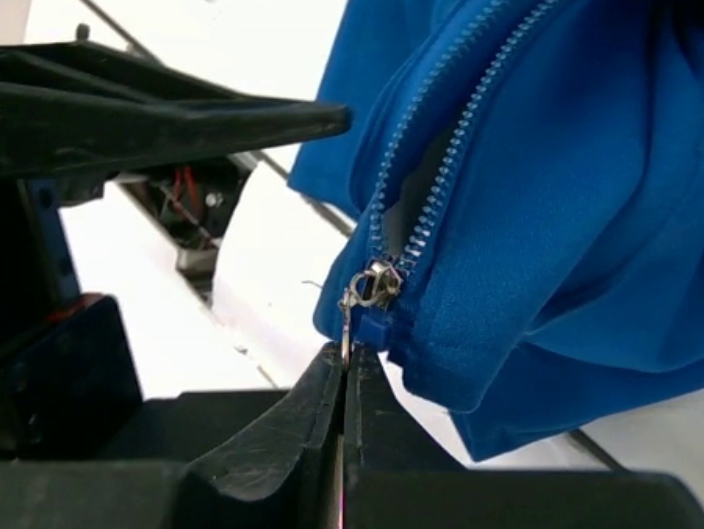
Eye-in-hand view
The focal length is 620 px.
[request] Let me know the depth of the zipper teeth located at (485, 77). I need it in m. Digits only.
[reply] 0.146
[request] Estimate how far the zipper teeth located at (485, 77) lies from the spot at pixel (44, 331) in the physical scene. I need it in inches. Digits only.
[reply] 5.2
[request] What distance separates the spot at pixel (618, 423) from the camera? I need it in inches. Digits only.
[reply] 12.8
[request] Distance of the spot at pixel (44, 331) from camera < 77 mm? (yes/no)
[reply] No
